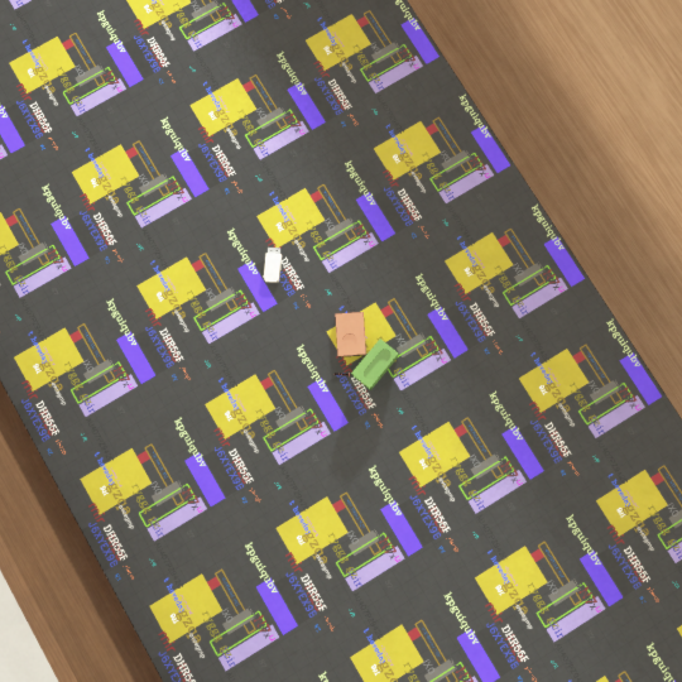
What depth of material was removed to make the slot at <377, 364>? 6 mm
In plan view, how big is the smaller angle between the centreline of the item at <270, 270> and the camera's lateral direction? 85 deg
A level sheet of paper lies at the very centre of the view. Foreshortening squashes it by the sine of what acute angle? 82 deg
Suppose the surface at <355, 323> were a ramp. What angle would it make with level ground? 0 deg
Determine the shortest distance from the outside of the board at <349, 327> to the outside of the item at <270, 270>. 98 mm
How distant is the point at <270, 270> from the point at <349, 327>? 143 mm
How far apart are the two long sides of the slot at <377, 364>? 16 mm
